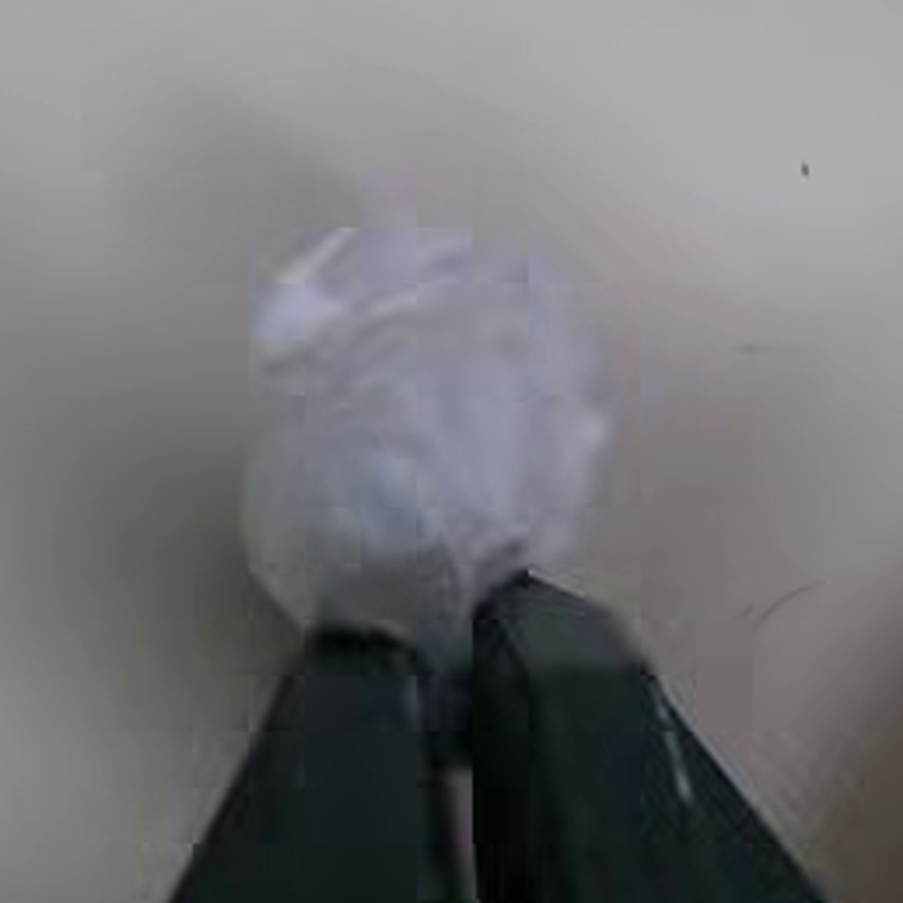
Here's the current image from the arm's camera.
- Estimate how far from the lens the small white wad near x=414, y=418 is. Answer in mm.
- 89 mm or so.
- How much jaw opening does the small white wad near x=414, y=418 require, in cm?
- Somewhere near 2.5 cm.
